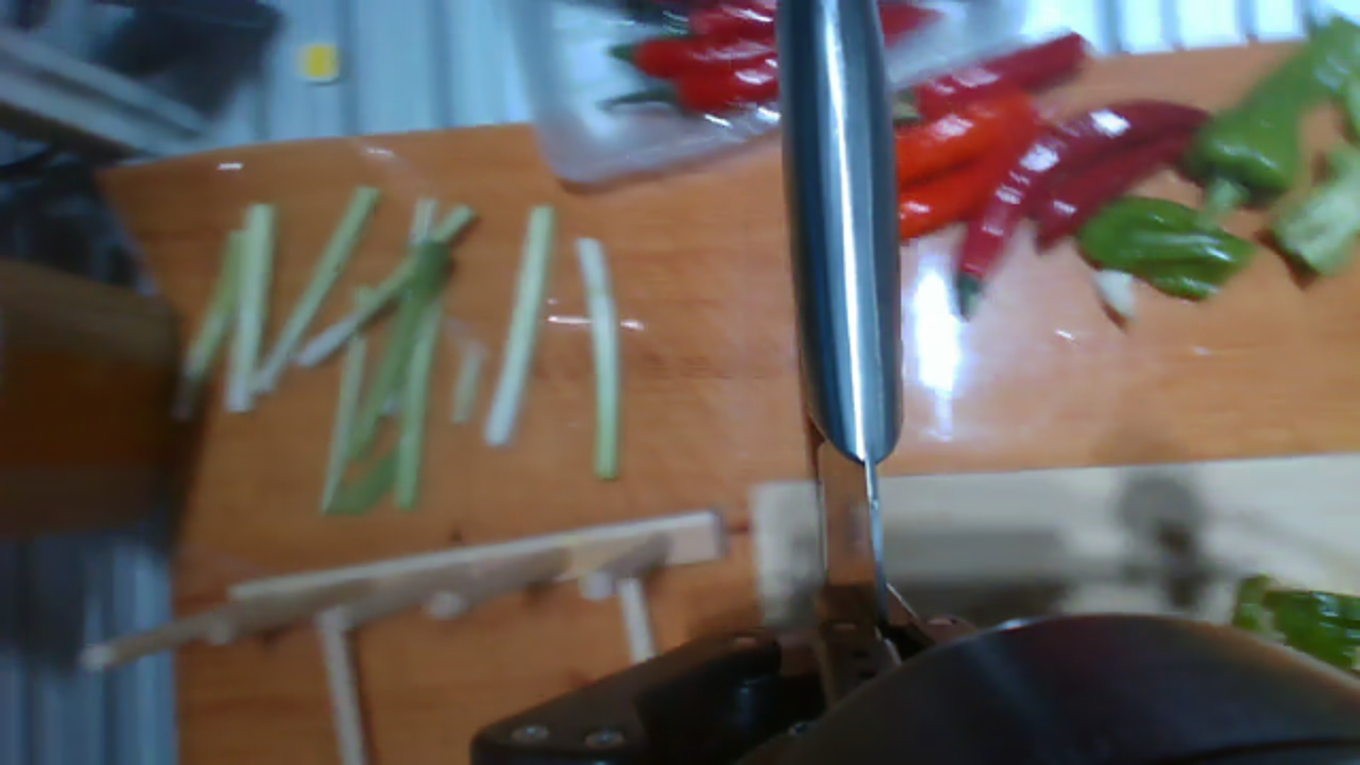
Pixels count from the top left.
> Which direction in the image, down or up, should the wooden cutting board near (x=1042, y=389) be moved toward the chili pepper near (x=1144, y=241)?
Up.
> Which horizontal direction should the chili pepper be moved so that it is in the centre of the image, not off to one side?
Left.
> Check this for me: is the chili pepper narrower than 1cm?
No.
